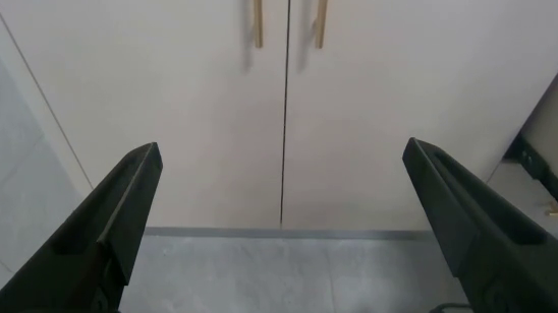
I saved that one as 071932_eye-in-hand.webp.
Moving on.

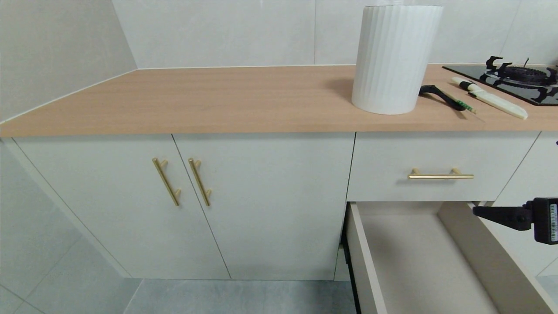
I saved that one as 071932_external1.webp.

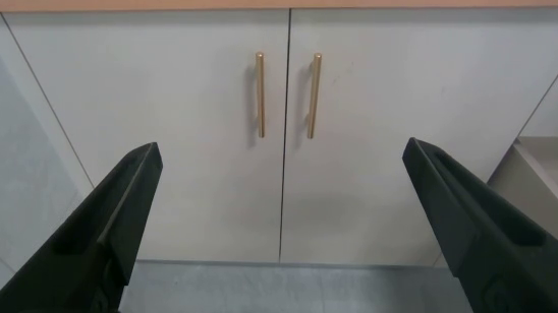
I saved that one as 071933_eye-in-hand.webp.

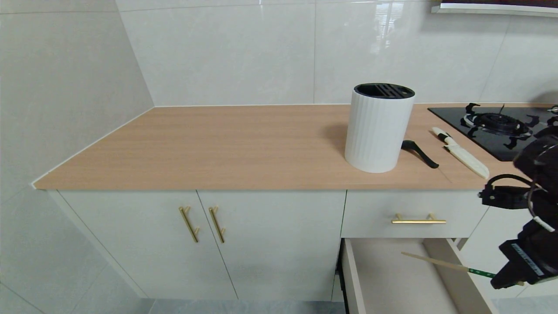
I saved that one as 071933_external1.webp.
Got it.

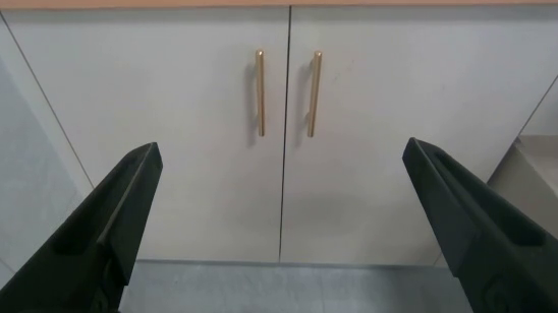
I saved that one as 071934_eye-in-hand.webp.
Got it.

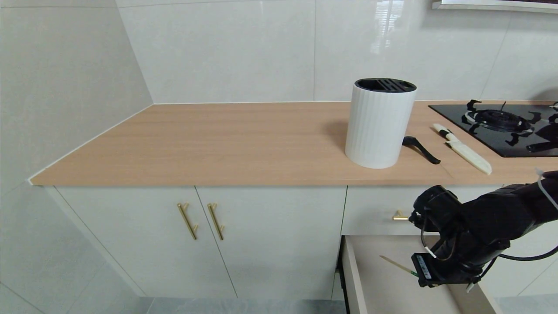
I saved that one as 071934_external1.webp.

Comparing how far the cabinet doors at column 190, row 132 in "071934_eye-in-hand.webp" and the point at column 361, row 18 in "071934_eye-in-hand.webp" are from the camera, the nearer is the point at column 361, row 18 in "071934_eye-in-hand.webp".
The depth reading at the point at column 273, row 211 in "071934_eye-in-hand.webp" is 70.7 centimeters.
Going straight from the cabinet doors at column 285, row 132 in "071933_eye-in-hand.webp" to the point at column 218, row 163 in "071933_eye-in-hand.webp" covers 14.1 centimeters.
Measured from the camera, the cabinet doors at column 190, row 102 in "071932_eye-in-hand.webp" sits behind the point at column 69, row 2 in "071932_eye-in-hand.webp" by 10.4 centimeters.
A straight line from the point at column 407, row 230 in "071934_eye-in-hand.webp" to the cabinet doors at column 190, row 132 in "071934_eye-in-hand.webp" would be 52.1 centimeters long.
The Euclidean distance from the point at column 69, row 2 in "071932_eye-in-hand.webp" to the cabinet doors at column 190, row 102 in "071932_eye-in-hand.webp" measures 20.1 centimeters.
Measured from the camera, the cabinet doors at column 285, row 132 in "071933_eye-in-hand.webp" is 55.9 centimeters away.
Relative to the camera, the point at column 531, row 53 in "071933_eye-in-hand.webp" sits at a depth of 46.3 centimeters.
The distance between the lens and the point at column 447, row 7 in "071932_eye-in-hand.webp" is 42.2 centimeters.
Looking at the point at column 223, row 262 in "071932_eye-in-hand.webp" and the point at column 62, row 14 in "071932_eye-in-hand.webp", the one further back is the point at column 223, row 262 in "071932_eye-in-hand.webp".
